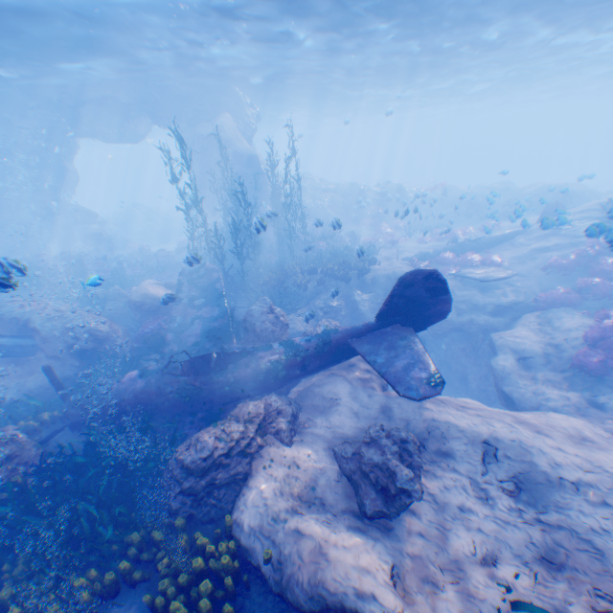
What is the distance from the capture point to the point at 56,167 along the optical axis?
84.4ft

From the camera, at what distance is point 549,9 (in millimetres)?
16453

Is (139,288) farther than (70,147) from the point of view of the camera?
No

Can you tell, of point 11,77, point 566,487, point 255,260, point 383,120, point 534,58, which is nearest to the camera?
point 566,487

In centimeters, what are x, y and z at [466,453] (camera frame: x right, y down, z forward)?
(318, 291, 607)

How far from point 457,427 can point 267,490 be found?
159 inches

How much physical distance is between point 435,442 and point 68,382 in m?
12.0

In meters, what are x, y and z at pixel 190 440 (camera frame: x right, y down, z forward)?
(-2.35, 2.70, 6.18)

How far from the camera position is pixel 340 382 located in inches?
321

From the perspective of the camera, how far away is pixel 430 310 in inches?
317

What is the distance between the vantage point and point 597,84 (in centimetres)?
3969

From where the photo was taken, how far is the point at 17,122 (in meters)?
22.3

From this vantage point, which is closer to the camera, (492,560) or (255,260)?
(492,560)

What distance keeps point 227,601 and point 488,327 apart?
14.0 m

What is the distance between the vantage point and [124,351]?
1180cm

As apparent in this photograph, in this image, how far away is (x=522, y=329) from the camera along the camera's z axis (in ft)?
41.1

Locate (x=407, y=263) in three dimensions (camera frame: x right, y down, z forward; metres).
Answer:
(6.37, -2.69, 19.33)

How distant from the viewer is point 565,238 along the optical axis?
16.9 m

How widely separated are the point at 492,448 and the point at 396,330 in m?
3.11

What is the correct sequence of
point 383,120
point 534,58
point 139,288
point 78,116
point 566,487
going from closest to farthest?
1. point 566,487
2. point 139,288
3. point 78,116
4. point 534,58
5. point 383,120

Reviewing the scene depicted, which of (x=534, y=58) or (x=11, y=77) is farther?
(x=534, y=58)

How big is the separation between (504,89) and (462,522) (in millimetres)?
48799

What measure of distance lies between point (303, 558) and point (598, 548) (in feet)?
14.4
